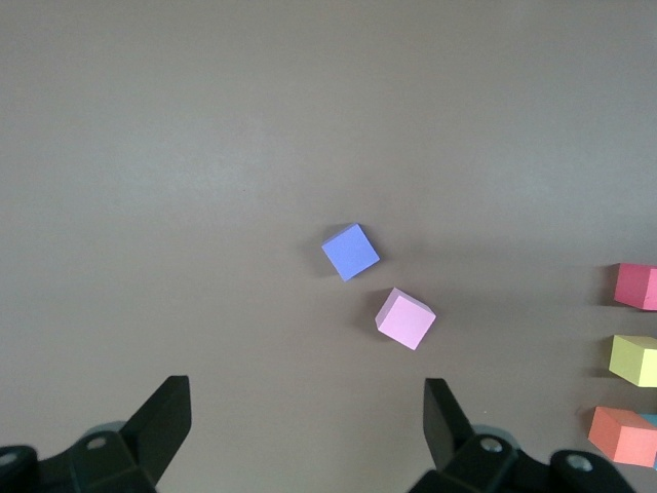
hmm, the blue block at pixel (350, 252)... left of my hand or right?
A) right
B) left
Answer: A
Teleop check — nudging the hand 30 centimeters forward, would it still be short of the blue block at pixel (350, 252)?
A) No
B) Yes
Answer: B
